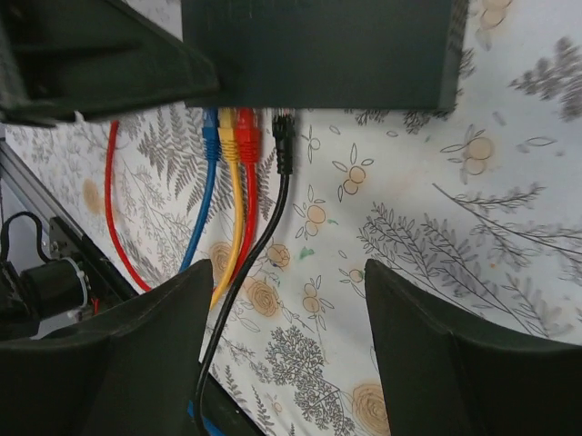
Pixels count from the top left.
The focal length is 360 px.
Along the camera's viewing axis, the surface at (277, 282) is 24.8 cm out.
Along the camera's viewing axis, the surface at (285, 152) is 20.4 cm out.
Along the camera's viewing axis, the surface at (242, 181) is 24.7 cm out.
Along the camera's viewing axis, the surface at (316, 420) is 25.5 cm out.
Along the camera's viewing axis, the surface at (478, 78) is 15.1 cm out.
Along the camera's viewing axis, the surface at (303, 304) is 23.8 cm out.
